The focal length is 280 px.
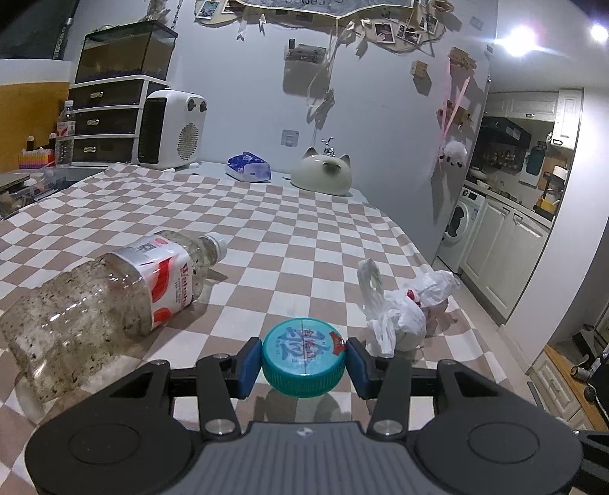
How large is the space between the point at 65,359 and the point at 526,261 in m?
2.276

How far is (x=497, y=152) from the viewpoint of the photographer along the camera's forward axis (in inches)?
95.26

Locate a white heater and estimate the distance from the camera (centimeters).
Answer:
[171,129], 59.8 centimeters

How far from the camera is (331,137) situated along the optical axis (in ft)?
2.867

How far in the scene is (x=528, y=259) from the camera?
1561 mm

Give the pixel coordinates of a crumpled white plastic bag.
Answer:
(403, 304)

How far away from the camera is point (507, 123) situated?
189.7 centimetres

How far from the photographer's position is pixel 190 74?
745 mm

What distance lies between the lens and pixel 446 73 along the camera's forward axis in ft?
2.365

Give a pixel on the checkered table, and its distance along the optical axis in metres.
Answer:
[304,236], 0.436 metres

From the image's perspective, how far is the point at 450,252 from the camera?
102.98 inches

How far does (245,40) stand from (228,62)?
0.098 m

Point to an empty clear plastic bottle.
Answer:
(113,293)

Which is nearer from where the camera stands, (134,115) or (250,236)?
(250,236)

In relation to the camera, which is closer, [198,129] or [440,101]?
[198,129]

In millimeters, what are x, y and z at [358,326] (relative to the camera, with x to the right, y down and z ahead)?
(53, 46, 268)

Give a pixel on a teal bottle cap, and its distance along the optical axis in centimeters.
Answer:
(303, 356), 13.1 centimeters

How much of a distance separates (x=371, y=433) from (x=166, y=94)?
2.547ft

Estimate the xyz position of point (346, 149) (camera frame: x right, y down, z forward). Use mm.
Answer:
(145, -440, 891)

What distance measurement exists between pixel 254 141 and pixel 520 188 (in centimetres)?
268.6

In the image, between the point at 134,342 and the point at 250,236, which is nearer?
the point at 134,342

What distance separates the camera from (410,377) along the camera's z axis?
0.087m

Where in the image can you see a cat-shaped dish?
(322,176)
